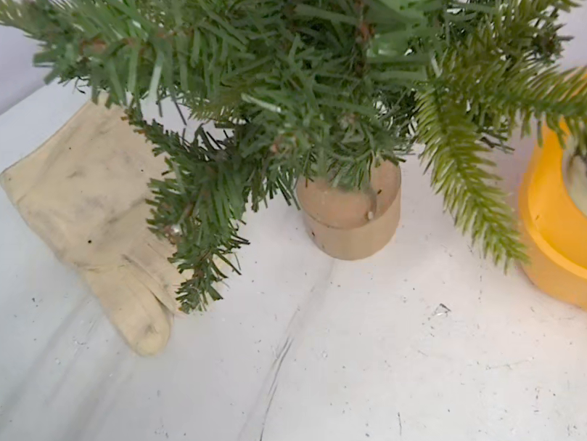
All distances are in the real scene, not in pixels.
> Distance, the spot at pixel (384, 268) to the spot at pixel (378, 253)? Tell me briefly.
approx 0.5 inches
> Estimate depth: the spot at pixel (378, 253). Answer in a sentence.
That's 15.0 inches.
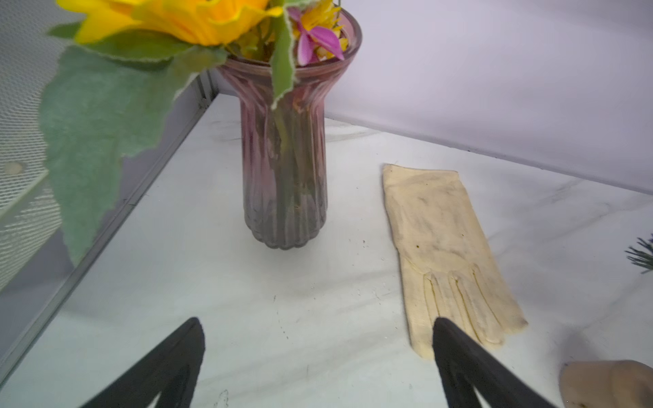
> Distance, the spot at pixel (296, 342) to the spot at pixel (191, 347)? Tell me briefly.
approx 6.8 inches
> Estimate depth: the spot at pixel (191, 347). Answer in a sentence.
That's 3.4 inches.
